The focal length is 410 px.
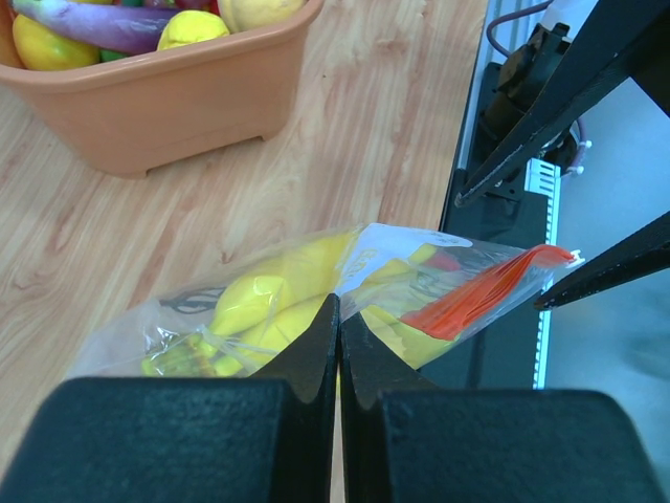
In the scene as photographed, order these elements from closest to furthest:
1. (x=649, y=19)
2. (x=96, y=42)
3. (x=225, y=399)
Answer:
(x=225, y=399)
(x=649, y=19)
(x=96, y=42)

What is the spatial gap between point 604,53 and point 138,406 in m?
0.130

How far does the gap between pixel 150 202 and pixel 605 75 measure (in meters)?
0.405

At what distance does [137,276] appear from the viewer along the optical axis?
15.30 inches

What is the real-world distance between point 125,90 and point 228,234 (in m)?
0.164

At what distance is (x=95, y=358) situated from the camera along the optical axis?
353 mm

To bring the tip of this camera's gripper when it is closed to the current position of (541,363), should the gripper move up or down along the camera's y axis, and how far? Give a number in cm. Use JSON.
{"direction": "down", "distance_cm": 9.0}

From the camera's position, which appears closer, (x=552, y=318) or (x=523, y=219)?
(x=552, y=318)

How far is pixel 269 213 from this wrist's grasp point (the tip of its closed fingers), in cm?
29.8

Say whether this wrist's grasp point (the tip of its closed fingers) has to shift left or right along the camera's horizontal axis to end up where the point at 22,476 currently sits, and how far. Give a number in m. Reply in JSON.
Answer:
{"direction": "left", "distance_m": 0.022}

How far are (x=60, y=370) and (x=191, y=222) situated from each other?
174 millimetres

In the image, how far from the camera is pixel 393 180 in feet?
1.528

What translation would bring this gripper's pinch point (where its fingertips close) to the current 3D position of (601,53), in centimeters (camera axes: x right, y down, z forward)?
(7.0, -7.4, -4.2)

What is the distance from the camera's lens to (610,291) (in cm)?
45.5

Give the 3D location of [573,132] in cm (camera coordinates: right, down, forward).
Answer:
(29.8, -15.7, 52.2)

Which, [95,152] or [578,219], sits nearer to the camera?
[95,152]

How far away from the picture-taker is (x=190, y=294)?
384 millimetres

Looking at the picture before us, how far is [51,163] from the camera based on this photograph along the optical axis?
0.414m

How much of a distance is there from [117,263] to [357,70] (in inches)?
14.09

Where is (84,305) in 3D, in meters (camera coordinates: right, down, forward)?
(-0.237, 0.047, 0.373)

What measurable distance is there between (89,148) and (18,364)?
0.645 ft

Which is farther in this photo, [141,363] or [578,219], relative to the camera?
[578,219]

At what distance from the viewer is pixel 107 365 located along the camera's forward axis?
1.147 ft

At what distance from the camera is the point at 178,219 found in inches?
16.28

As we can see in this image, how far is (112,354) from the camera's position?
13.92 inches

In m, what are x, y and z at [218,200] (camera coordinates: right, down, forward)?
(-0.129, -0.056, 0.426)

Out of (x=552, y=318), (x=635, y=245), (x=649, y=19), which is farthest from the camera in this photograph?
(x=552, y=318)
